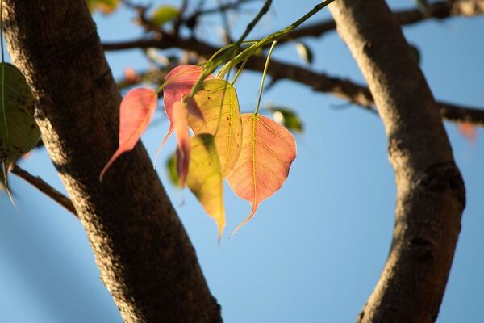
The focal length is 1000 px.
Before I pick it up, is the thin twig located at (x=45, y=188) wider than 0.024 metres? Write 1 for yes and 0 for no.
0
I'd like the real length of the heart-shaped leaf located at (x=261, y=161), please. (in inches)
4.6 inches
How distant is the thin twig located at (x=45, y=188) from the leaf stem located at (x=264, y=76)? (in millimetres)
367 millimetres
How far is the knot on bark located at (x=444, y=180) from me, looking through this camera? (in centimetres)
115.3 centimetres
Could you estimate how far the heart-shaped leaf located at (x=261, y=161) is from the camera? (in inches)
38.1 inches
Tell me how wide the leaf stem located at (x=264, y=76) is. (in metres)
0.002 metres
